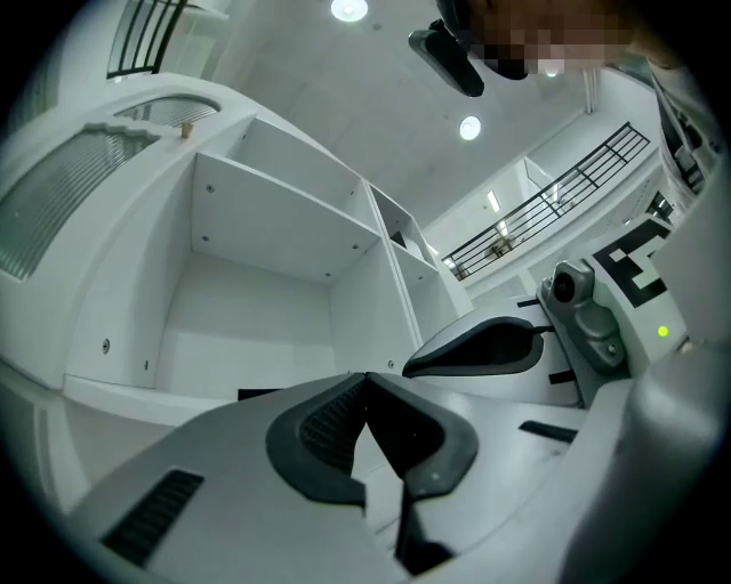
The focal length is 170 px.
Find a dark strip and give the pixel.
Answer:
(257, 392)

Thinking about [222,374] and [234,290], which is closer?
[222,374]

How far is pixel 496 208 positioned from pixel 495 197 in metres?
0.270

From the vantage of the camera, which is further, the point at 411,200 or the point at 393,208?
the point at 411,200

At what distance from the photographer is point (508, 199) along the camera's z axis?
3171 millimetres

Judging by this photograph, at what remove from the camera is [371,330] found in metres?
0.362

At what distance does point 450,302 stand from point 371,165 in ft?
11.637

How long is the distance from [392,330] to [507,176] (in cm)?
486.7

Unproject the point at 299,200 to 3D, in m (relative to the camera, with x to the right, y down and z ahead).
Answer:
(-0.123, -0.166, 0.281)

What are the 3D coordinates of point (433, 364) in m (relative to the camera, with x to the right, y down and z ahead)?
(0.044, 0.050, 0.107)

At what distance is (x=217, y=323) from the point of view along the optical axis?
288mm

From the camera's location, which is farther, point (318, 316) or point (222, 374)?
point (318, 316)

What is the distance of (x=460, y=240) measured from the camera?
4168 millimetres

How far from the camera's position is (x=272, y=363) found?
0.330m

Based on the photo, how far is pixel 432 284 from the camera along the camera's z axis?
0.599 meters

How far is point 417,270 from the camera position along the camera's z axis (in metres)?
0.555

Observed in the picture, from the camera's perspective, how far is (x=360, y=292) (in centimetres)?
41.8

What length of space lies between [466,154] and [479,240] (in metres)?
2.139
